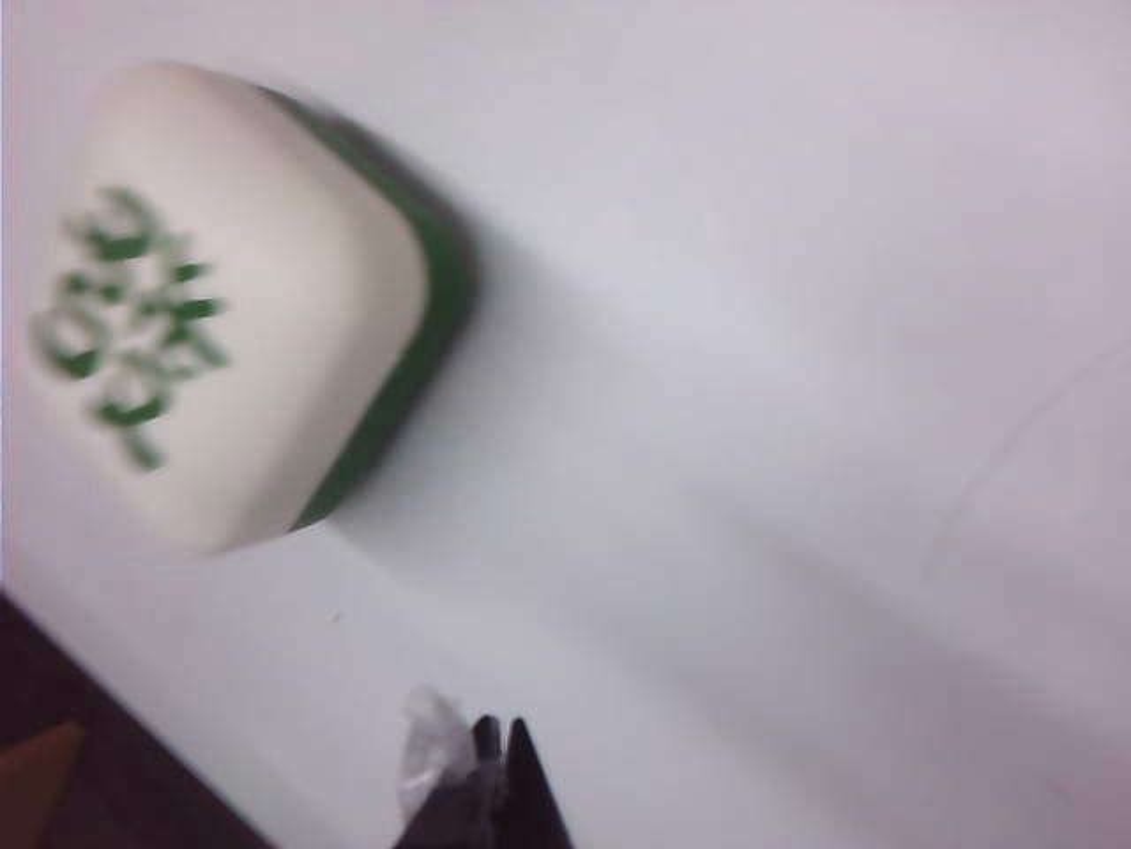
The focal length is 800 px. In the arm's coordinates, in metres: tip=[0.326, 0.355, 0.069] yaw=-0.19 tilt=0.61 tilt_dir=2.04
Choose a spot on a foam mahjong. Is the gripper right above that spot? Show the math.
Foam mahjong: pixel (230, 301)
Where the gripper would land: (723, 546)
Gap right in the picture ≈ -0.093 m
Gap up in the picture ≈ 0.055 m
Picture right, in the arm's axes = (cos(yaw), sin(yaw)) = (cos(-0.19), sin(-0.19)) = (0.982, -0.189)
Picture up, in the arm's axes = (-sin(yaw), cos(yaw)) = (0.189, 0.982)
Move = gap right * picture right + gap up * picture up = -0.093 * (0.982, -0.189) + 0.055 * (0.189, 0.982) = (-0.081, 0.072) m
New position = tip + move = (0.326, 0.355) + (-0.081, 0.072) = (0.245, 0.427) m
Distance to move = sqrt((-0.081)^2 + 0.072^2) = 0.108 m
Lined up (within 0.02 m)? 0.108 >= 0.02, so no
